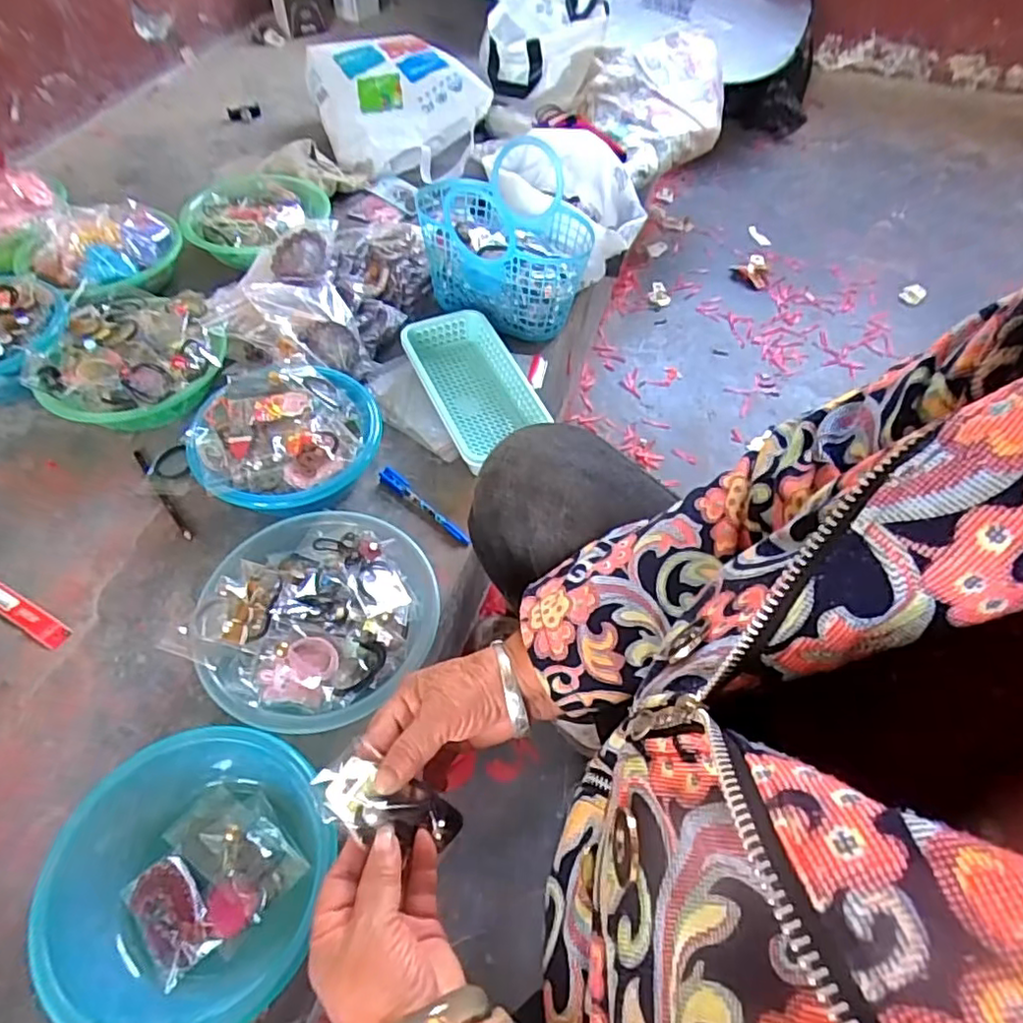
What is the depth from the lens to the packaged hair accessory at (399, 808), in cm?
38.7
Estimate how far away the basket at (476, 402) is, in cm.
89.7
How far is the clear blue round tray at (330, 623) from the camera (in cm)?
66.9
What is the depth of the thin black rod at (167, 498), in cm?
80.3
